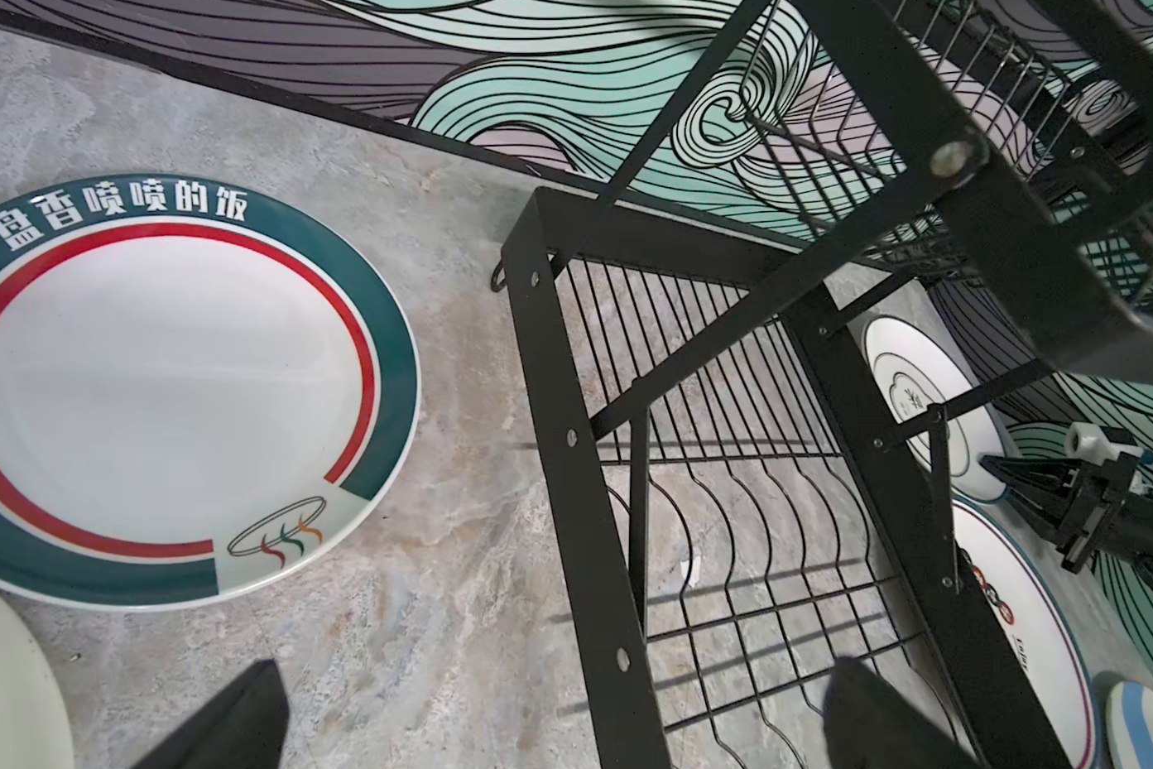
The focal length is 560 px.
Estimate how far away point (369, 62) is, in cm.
39.6
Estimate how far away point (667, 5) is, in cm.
42.2
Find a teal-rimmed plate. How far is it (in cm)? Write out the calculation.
Position in the image: (141, 403)
Endpoints: (136, 174), (136, 609)
Apparent size = 609 − 174 = 435 px
Actual size ≈ 19.0 cm
Depth = focal length × actual size ÷ apparent size = 560 × 19.0 ÷ 435 = 24.5 cm
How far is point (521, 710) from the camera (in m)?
0.257
